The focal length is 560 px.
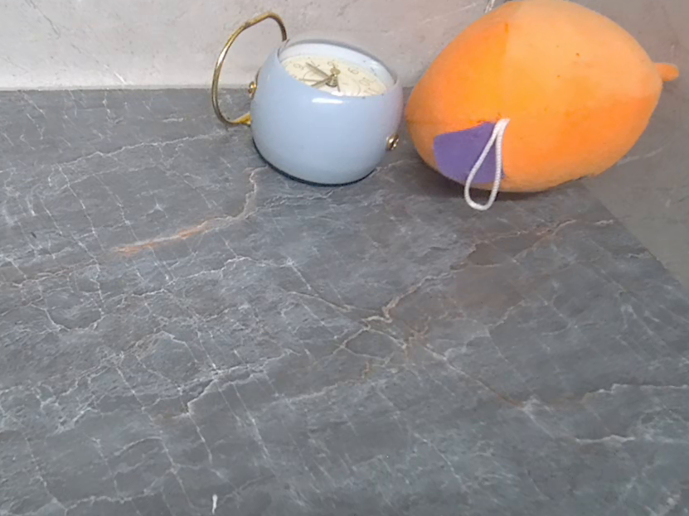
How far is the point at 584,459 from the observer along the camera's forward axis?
0.24 m

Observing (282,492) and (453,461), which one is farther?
(453,461)

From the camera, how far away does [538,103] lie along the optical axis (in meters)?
0.31

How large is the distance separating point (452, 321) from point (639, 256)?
13.3cm

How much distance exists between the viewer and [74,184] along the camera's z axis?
0.29 metres

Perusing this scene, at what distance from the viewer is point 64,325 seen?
221 millimetres

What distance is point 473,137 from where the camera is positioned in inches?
12.27

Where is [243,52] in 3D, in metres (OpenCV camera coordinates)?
(-0.079, -0.143, 0.422)

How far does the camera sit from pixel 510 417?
0.814ft

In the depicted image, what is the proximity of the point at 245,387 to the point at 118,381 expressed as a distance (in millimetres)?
52

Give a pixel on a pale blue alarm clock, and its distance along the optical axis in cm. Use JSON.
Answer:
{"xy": [322, 111], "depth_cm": 31.3}

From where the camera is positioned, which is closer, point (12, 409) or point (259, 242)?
point (12, 409)

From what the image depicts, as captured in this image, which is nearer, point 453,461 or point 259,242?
point 453,461

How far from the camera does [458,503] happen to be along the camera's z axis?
0.699 feet

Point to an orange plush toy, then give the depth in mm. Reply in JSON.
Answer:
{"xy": [539, 86], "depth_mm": 306}

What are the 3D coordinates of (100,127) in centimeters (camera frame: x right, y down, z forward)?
(-15.6, -7.9, 33.7)

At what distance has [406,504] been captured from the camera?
206 millimetres

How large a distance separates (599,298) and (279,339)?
0.555 ft

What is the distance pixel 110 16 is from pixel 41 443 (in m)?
0.30
